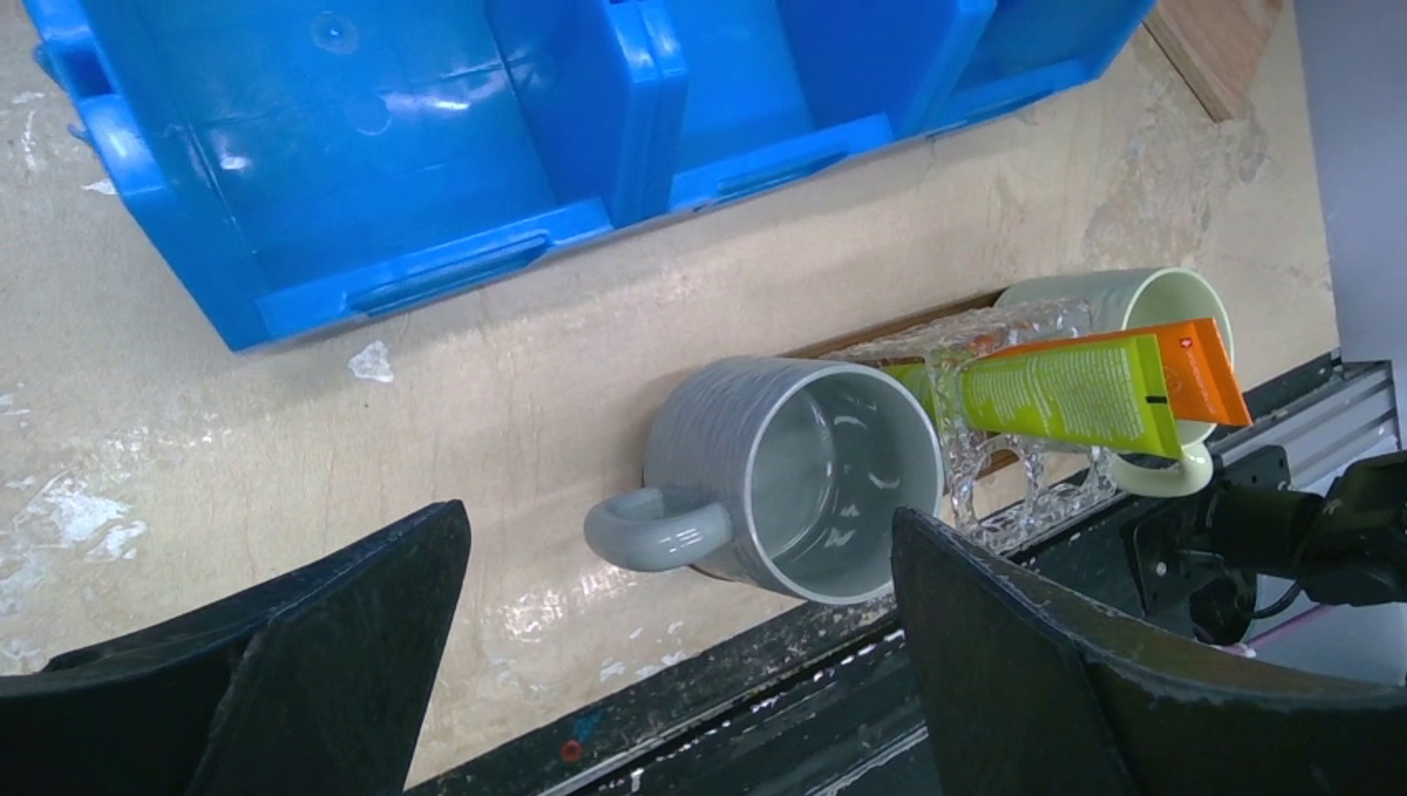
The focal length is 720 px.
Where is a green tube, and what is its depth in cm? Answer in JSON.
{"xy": [1082, 390], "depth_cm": 26.2}
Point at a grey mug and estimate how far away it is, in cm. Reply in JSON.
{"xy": [793, 443], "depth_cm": 34.2}
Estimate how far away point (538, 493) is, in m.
0.328
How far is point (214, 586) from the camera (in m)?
0.274
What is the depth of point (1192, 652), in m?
0.075
